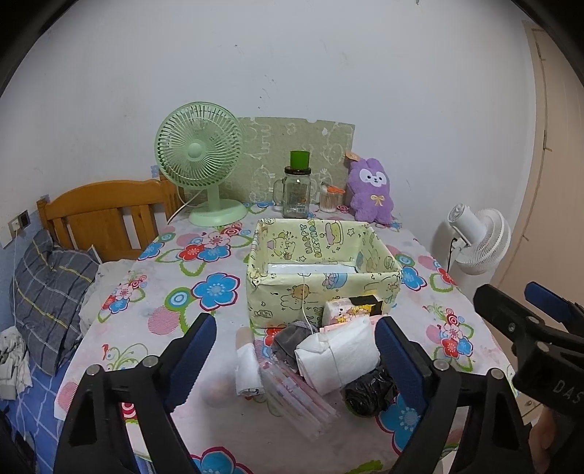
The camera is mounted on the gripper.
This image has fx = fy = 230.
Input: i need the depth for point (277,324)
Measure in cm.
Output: 29.2
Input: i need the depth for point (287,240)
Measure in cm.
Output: 38.7
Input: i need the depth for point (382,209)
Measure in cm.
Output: 61.3
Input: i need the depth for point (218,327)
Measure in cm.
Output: 29.8
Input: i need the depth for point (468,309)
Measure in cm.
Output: 33.2
